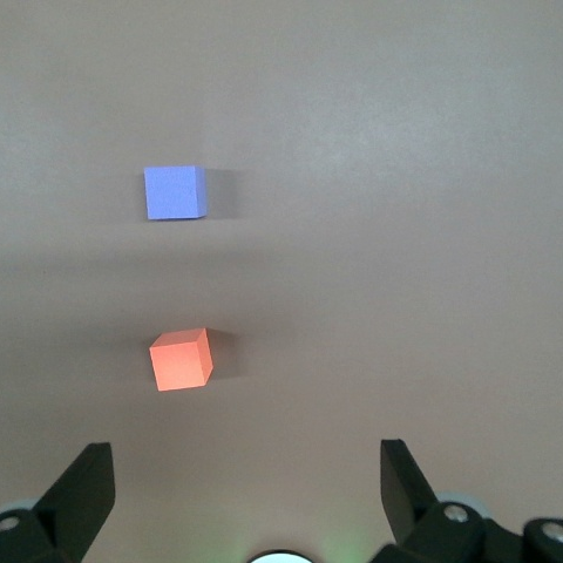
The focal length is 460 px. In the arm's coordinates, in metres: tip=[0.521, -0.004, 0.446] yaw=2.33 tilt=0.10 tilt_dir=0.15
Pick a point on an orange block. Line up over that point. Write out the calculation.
Orange block: at (181, 359)
Going straight down, the gripper lands at: (284, 262)
Offset right in the picture ≈ -0.129 m
Offset up in the picture ≈ -0.114 m
Picture right, in the arm's axes = (cos(yaw), sin(yaw)) = (cos(2.33), sin(2.33)) = (-0.688, 0.725)
Picture up, in the arm's axes = (-sin(yaw), cos(yaw)) = (-0.725, -0.688)
Move = offset right × picture right + offset up × picture up = -0.129 × (-0.688, 0.725) + (-0.114) × (-0.725, -0.688) = (0.171, -0.015) m
Target = tip + move = (0.521, -0.004) + (0.171, -0.015) = (0.692, -0.019) m
Length of the move = √(0.171² + (-0.015)²) = 0.172 m
Lined up to begin with (within 0.02 m)? 0.172 ≥ 0.02, so no
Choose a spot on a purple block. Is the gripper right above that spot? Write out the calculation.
Purple block: at (175, 194)
Going straight down, the gripper lands at: (284, 262)
Offset right in the picture ≈ -0.124 m
Offset up in the picture ≈ 0.090 m
Picture right, in the arm's axes = (cos(yaw), sin(yaw)) = (cos(2.33), sin(2.33)) = (-0.688, 0.725)
Picture up, in the arm's axes = (-sin(yaw), cos(yaw)) = (-0.725, -0.688)
Move = offset right × picture right + offset up × picture up = -0.124 × (-0.688, 0.725) + 0.090 × (-0.725, -0.688) = (0.020, -0.152) m
Target = tip + move = (0.521, -0.004) + (0.020, -0.152) = (0.541, -0.156) m
Length of the move = √(0.020² + (-0.152)²) = 0.153 m
Lined up (within 0.02 m)? 0.153 ≥ 0.02, so no
